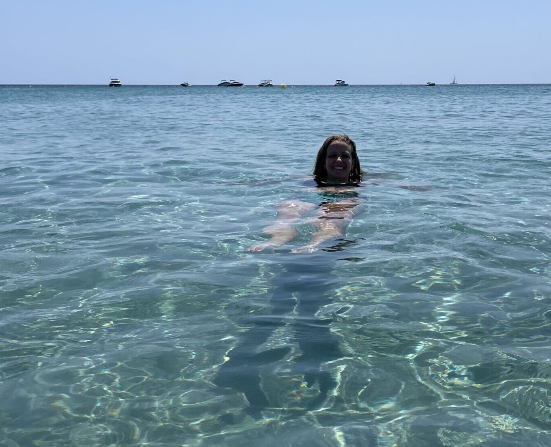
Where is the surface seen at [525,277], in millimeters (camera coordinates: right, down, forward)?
(2045, 441, 4681)

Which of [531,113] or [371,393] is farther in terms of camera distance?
[531,113]

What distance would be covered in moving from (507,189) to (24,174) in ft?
25.8

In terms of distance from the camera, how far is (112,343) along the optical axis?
12.1 ft

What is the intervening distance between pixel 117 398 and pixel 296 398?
3.02 ft

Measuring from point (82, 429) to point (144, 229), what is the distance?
12.4 ft

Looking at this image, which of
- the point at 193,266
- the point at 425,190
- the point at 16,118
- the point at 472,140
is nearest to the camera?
the point at 193,266

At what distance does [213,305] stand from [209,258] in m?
1.15

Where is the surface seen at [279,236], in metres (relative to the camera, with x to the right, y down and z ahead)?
(0.05, 0.13, 5.87)

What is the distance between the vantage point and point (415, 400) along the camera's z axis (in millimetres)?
2964

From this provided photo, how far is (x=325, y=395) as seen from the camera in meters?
3.02

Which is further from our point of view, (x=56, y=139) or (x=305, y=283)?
(x=56, y=139)

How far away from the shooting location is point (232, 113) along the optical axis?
99.0 ft

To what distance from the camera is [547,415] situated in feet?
9.18

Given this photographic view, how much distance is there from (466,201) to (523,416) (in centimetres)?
511

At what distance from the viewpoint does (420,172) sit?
1019 centimetres

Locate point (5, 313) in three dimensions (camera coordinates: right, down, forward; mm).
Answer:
(-1859, 623, 4166)

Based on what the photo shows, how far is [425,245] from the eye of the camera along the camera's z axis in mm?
5620

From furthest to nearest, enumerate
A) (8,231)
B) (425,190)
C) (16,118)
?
(16,118) → (425,190) → (8,231)

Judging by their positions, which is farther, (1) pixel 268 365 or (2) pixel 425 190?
(2) pixel 425 190

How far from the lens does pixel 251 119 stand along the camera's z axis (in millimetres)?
25661

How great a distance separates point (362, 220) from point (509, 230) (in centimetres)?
161

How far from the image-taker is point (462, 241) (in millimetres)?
5690
